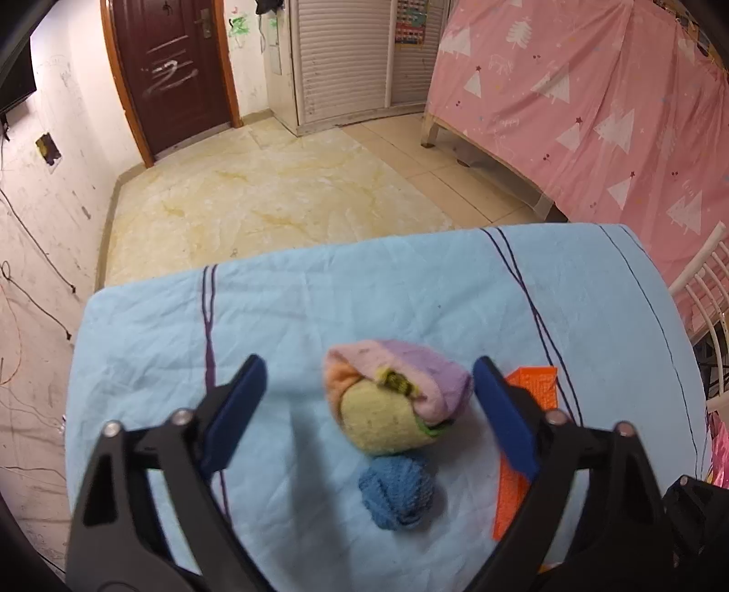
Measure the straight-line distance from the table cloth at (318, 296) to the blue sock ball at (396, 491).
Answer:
Roughly 4.4 inches.
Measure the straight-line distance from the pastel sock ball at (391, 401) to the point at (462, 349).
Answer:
Roughly 2.6 inches.
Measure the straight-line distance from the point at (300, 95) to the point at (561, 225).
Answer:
Roughly 72.9 inches.
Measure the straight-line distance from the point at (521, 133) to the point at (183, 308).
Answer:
Roughly 59.3 inches.
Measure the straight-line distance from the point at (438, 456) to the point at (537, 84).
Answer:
Roughly 59.4 inches.
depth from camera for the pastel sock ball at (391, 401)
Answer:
Its depth is about 3.9 inches.
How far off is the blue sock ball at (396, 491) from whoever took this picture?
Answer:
Depth: 3.4 inches.
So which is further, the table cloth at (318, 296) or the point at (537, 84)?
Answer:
Looks like the point at (537, 84).
